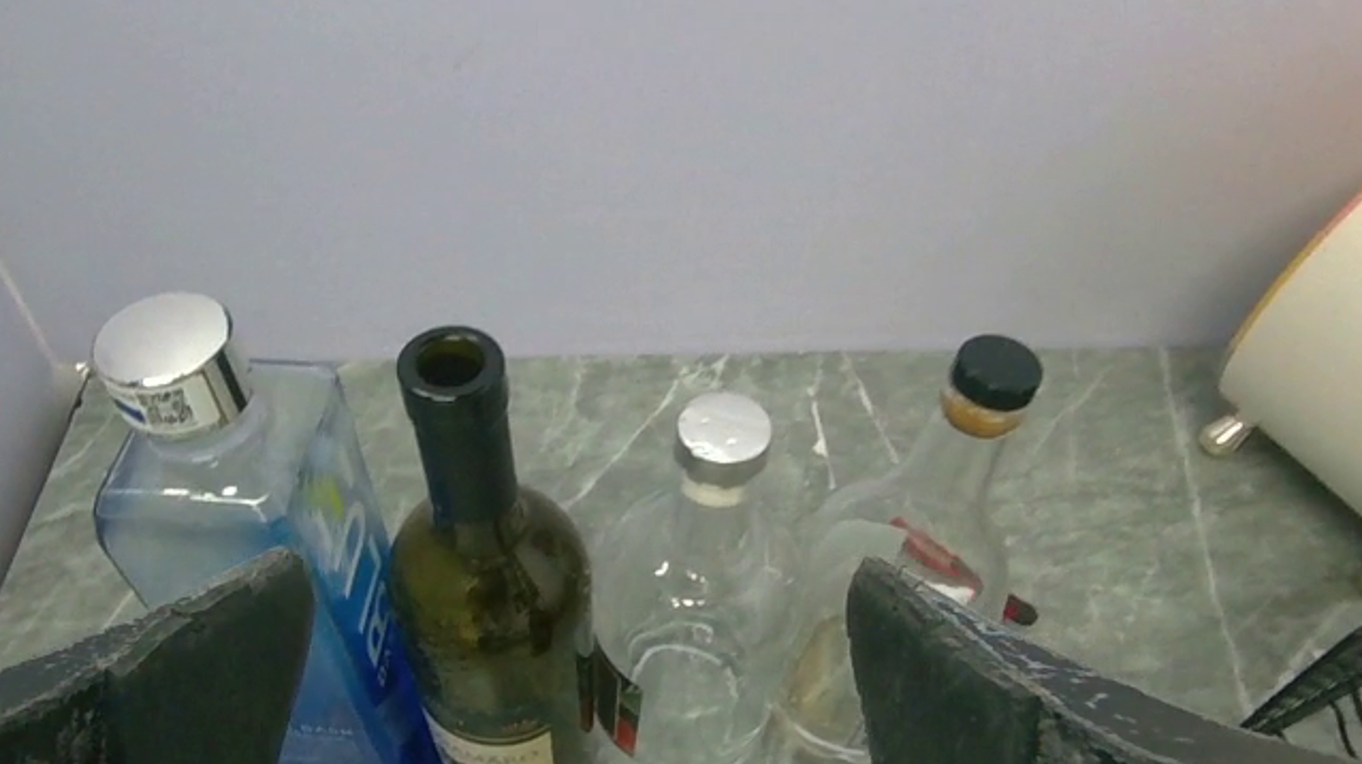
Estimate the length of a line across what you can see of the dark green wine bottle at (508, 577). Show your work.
Real size ≈ 6.9 cm
Edge pixels: (393, 579), (590, 576)
Apparent size = √((590 - 393)² + (579 - 576)²) = 197 px
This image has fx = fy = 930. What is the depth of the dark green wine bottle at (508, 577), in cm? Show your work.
Depth = focal length × real size / apparent size = 930 × 6.9 / 197 = 32.6 cm
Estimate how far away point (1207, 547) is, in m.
0.568
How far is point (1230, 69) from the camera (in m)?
0.524
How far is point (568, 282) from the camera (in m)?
0.623
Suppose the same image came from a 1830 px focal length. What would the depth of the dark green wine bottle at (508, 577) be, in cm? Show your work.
Depth = focal length × real size / apparent size = 1830 × 6.9 / 197 = 64.1 cm
